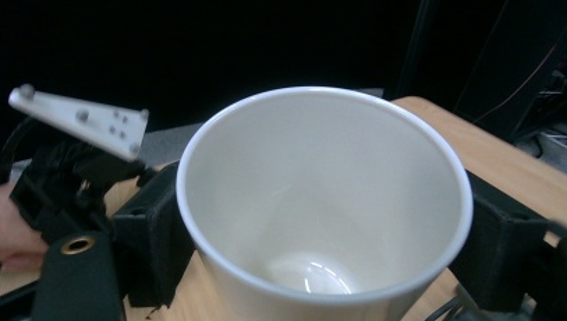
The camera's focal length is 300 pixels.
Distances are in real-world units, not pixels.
direct distance pixel column 446, row 103–pixel column 120, row 67:
48 in
farther one between pixel column 446, row 103 and pixel column 548, row 41:
pixel column 446, row 103
depth margin pixel column 507, row 123 over pixel column 120, row 67:
20 in
dist pixel column 548, row 41 to pixel column 507, row 123:
13 in
